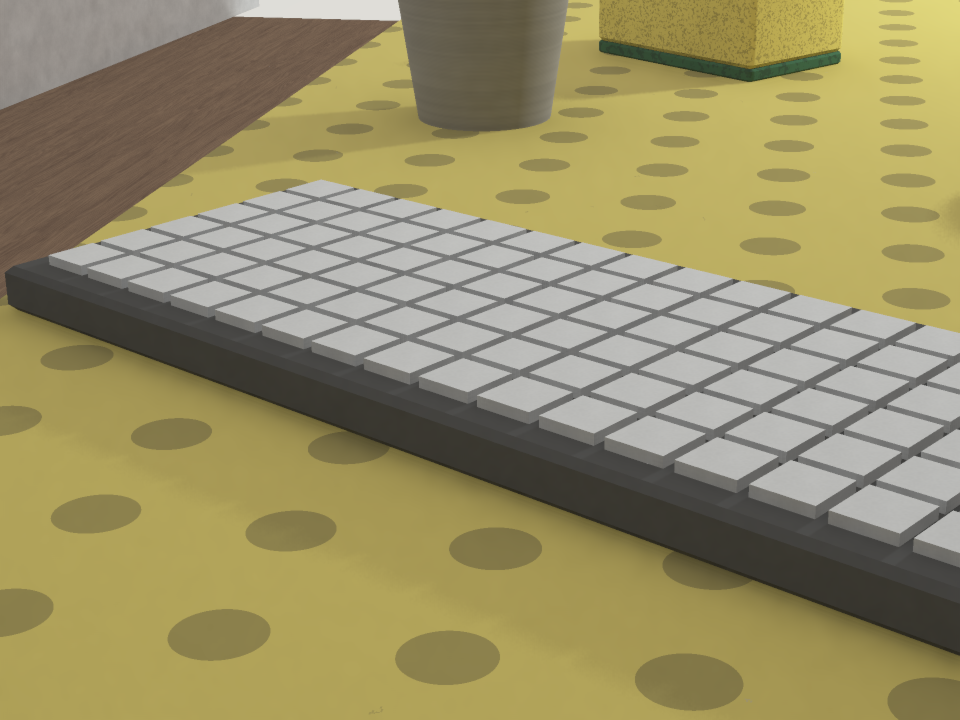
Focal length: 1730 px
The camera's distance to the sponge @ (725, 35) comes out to 81.5 cm.
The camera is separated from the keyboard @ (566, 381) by 41.6 cm.
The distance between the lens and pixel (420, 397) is 41.5 cm.
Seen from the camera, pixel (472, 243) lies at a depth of 52.1 cm.
